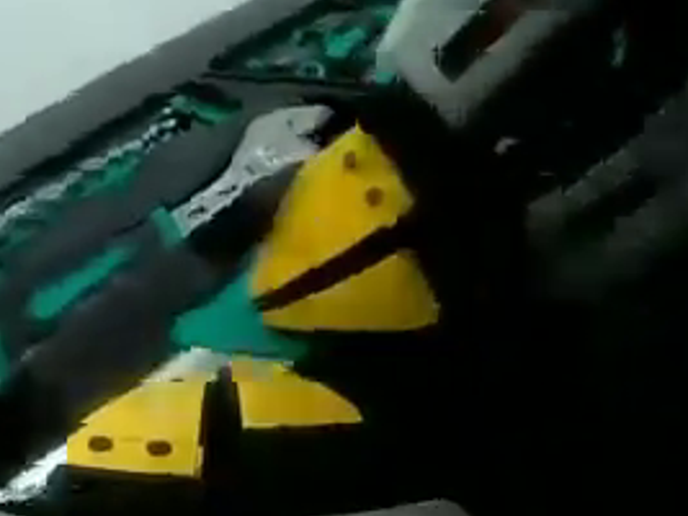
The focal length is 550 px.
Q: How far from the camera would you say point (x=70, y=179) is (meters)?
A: 0.257 m
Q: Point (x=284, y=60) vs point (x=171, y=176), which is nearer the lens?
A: Point (x=171, y=176)
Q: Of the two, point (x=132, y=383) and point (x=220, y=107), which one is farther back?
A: Point (x=220, y=107)
